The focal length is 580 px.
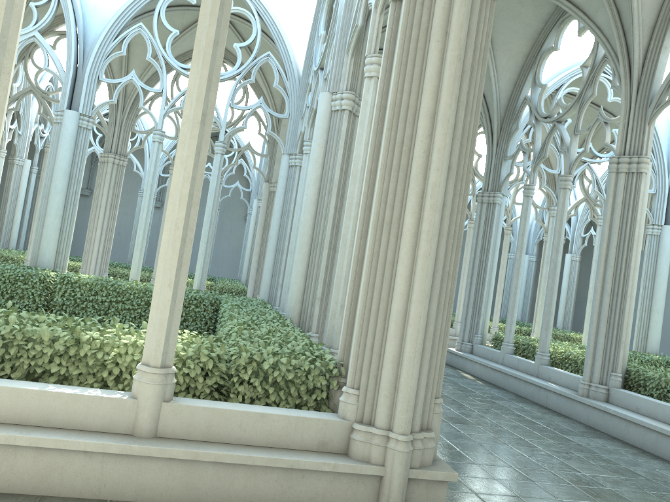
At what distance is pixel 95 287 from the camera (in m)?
10.7

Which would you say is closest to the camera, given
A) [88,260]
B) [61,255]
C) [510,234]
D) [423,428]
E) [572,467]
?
[423,428]

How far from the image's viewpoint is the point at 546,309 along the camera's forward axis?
1049 centimetres

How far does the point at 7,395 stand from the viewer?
141 inches

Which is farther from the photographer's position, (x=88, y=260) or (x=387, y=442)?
(x=88, y=260)

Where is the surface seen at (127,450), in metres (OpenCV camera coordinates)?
(-1.26, 1.22, 3.54)

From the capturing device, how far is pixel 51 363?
4.16m

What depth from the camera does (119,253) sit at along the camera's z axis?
28195 mm

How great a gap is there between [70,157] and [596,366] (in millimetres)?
10193

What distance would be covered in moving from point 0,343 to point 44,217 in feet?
27.5

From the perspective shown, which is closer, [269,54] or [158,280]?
[158,280]

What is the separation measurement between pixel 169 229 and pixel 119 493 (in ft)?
5.49

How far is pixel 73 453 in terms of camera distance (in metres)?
3.52

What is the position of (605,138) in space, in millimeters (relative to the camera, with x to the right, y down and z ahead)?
(4545, -1896, 9748)

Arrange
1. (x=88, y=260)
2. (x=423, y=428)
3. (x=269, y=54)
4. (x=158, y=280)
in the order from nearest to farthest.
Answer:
1. (x=158, y=280)
2. (x=423, y=428)
3. (x=269, y=54)
4. (x=88, y=260)

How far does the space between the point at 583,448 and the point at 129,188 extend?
25.6 m

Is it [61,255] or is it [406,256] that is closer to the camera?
[406,256]

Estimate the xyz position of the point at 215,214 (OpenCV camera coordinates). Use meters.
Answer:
(-3.45, -1.05, 16.76)

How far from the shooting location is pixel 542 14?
11918 millimetres

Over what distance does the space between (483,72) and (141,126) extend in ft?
73.7

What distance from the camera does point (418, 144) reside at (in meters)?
4.05

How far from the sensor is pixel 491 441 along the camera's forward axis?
6.55 metres

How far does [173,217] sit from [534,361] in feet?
28.8
